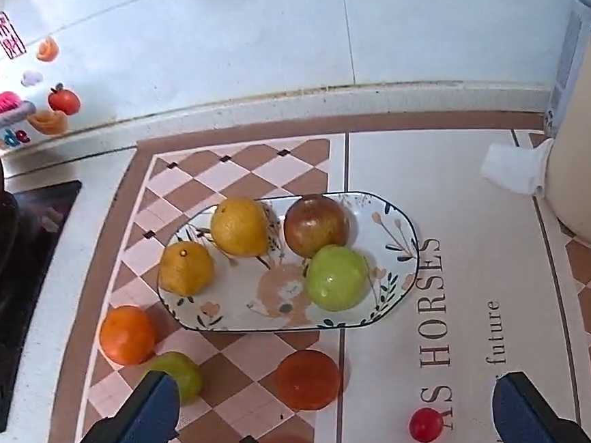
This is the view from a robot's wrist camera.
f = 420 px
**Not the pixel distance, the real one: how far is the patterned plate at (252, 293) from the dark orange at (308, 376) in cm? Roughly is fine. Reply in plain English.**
Estimated: 13 cm.

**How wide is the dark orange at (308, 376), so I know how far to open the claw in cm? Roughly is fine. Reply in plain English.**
Around 6 cm, I'd say.

